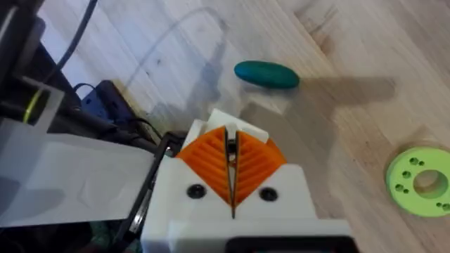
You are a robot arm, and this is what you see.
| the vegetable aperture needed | 0.034 m |
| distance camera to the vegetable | 0.344 m |
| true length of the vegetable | 0.090 m |
